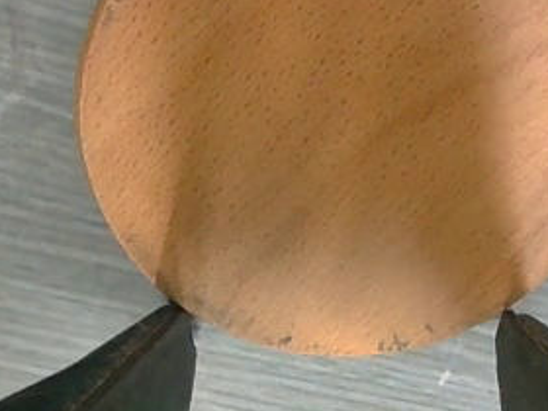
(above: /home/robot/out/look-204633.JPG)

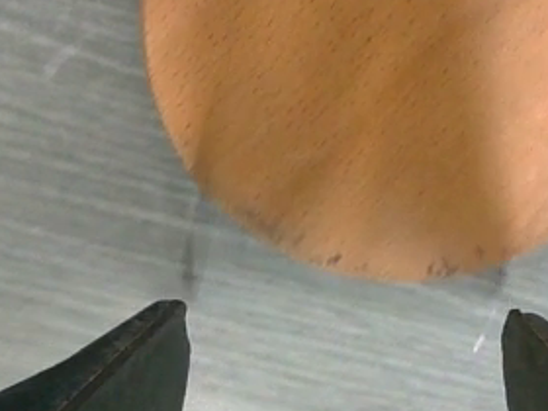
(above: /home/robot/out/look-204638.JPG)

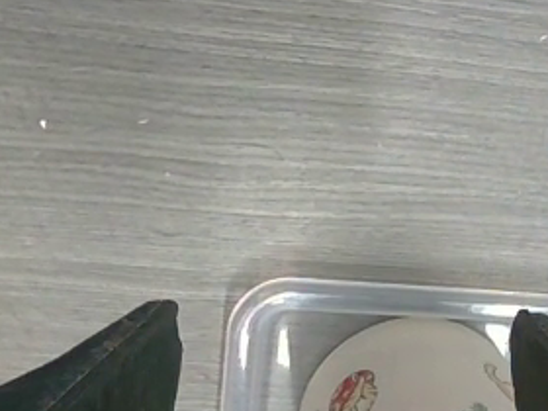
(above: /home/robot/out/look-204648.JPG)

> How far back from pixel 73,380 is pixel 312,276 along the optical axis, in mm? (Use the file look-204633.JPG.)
Roughly 29 mm.
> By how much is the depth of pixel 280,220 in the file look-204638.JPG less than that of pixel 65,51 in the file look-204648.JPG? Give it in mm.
154 mm.
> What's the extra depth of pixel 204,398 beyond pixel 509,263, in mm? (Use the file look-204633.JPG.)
Roughly 32 mm.
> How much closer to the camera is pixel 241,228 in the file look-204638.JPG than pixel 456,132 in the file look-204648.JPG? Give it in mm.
158 mm.
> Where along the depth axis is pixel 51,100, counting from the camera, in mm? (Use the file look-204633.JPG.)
Roughly 127 mm.
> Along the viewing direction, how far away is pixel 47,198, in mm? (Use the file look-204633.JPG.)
Roughly 137 mm.
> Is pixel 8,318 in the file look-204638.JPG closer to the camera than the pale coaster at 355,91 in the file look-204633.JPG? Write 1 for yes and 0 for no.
0
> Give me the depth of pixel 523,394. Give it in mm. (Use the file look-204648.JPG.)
Roughly 133 mm.
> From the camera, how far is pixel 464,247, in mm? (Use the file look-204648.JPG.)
Roughly 321 mm.
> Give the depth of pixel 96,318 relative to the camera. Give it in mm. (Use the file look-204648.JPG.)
Roughly 323 mm.
